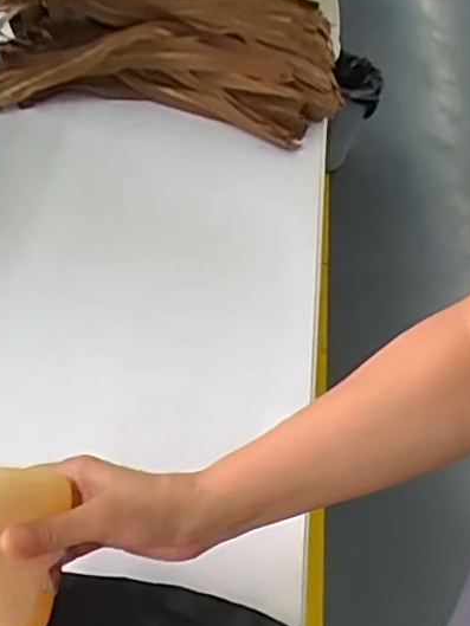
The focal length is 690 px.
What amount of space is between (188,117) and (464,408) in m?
0.628

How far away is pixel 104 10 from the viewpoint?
2.903ft

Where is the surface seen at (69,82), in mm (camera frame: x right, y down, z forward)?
(-198, -269, 873)

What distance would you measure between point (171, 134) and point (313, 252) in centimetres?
24.2

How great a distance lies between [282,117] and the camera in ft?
2.872

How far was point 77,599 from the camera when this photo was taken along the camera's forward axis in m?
0.436

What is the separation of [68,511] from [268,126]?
615mm

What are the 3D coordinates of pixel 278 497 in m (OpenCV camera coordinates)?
(0.026, 0.112, 0.403)

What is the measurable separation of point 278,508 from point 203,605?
0.106 meters

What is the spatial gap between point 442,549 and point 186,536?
0.670m

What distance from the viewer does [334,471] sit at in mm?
403

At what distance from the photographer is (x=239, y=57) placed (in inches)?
35.34

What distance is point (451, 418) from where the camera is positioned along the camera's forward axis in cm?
39.7

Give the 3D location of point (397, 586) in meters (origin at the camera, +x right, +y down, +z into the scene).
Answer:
(0.228, 0.386, 0.930)

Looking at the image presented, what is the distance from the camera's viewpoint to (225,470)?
0.408 metres

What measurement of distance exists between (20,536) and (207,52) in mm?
691

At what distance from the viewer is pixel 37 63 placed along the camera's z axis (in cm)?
86.5

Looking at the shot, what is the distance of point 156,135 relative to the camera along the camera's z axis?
88.6cm
